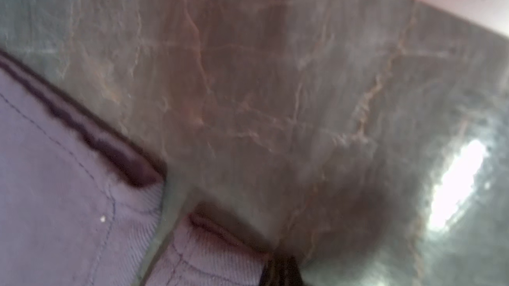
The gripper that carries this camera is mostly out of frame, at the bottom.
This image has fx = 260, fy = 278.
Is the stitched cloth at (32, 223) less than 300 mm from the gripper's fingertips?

yes

